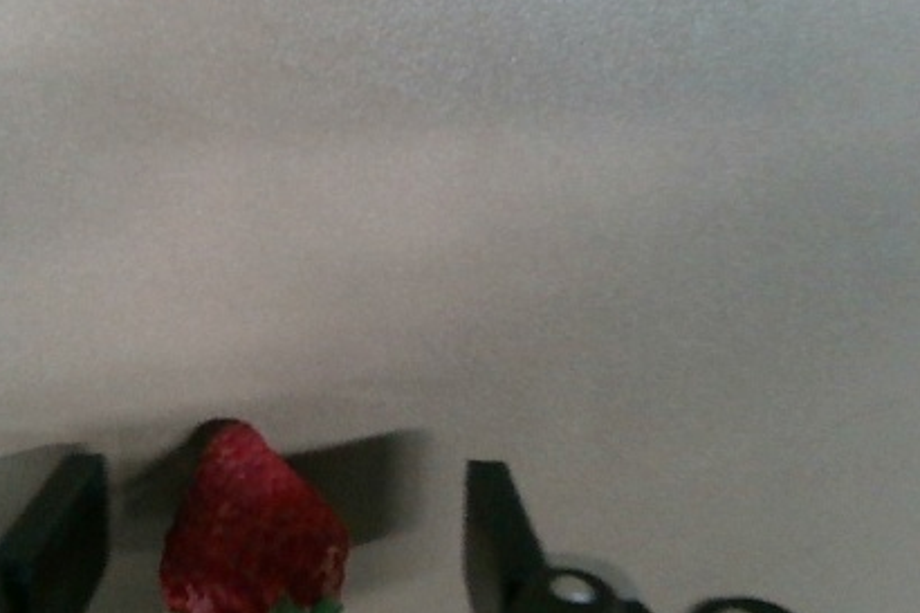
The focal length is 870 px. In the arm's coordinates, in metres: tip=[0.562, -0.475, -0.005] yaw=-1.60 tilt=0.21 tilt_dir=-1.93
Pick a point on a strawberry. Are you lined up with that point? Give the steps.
Strawberry: at (254, 549)
Where the gripper would land: (284, 529)
Error right in the picture: about -0.008 m
Error up in the picture: about 0.013 m, after correcting for the viewing angle (in raw pixels, the point is below the landing spot)
Picture right, in the arm's axes = (cos(yaw), sin(yaw)) = (cos(-1.60), sin(-1.60)) = (-0.029, -1.000)
Picture up, in the arm's axes = (-sin(yaw), cos(yaw)) = (1.000, -0.029)
Move = error right * picture right + error up * picture up = -0.008 * (-0.029, -1.000) + 0.013 * (1.000, -0.029) = (0.013, 0.008) m
Goal = tip + move = (0.562, -0.475) + (0.013, 0.008) = (0.575, -0.467) m
Distance to move = sqrt(0.013^2 + 0.008^2) = 0.015 m
Lined up (within 0.02 m)? 0.015 < 0.02, so yes
